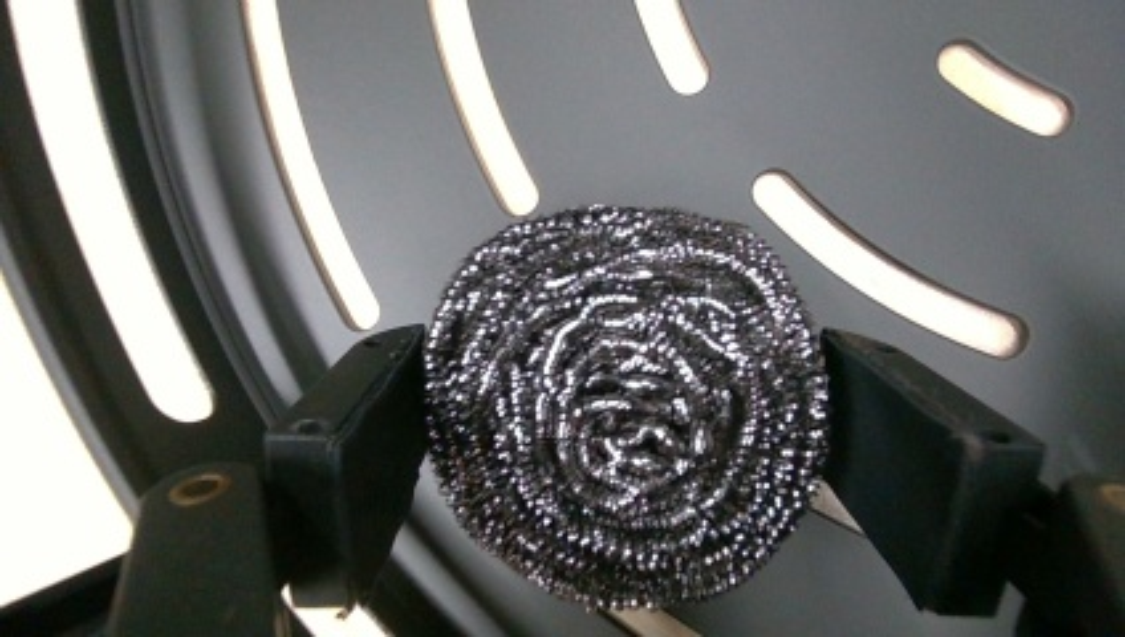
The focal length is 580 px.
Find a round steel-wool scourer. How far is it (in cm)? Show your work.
Position in the image: (627, 380)
Edge pixels: (428, 407), (826, 407)
Apparent size = 826 − 428 = 398 px
Physical size ≈ 5.0 cm
Depth = focal length × physical size ÷ apparent size = 580 × 5.0 ÷ 398 = 7.3 cm
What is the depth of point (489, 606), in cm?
12.0
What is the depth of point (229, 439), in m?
0.109
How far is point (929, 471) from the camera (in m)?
0.064
